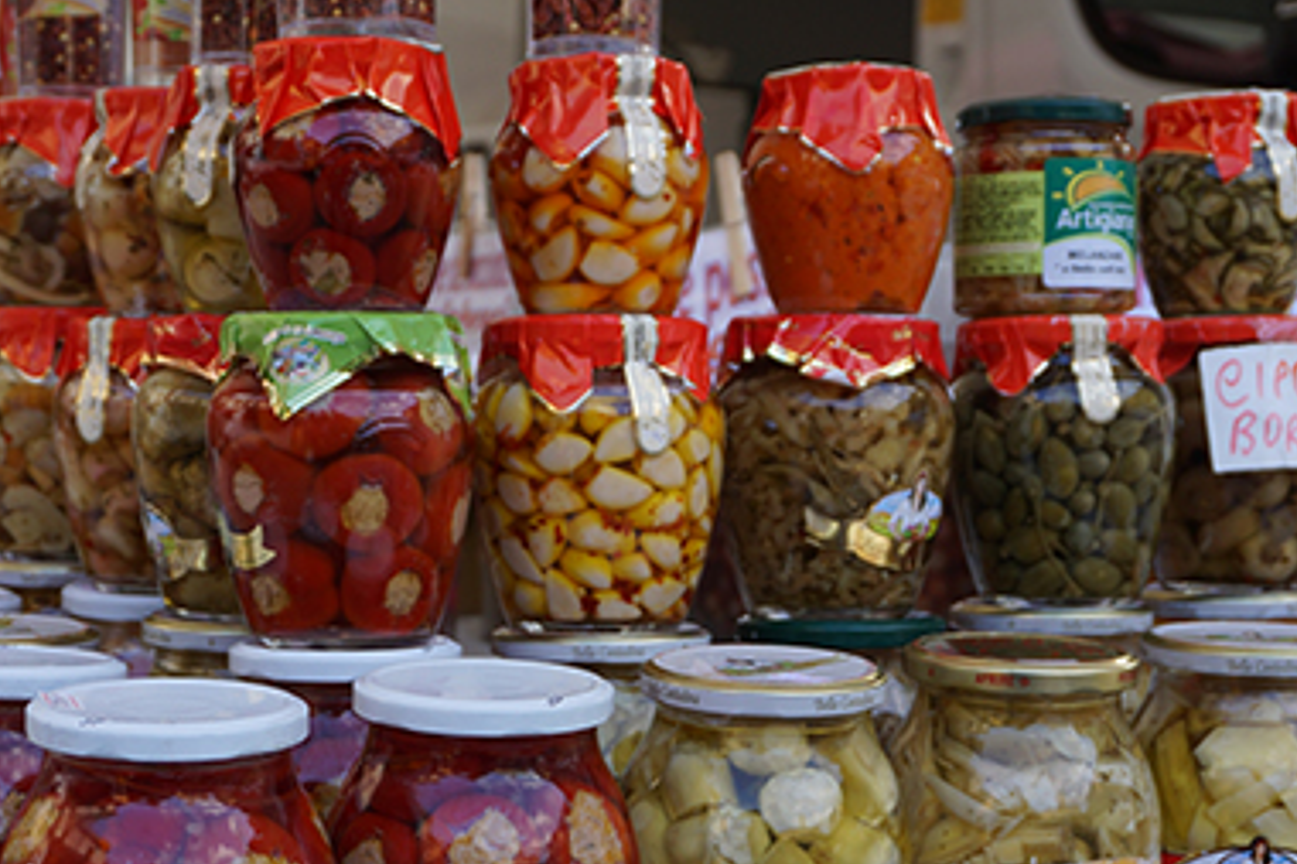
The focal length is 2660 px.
Distance from camera: which is greater, the white jar lid at pixel column 168, row 718 or the paper tag on jar at pixel column 1281, row 408?
=> The paper tag on jar
In this picture, how far from the camera is point column 1104, row 527? Report lengths in centimeters. Roughly is fine.
=> Roughly 135 cm
From this vantage point, how far off is point column 902, row 110? Report lengths in centimeters. Roughly is fine.
=> Roughly 132 cm
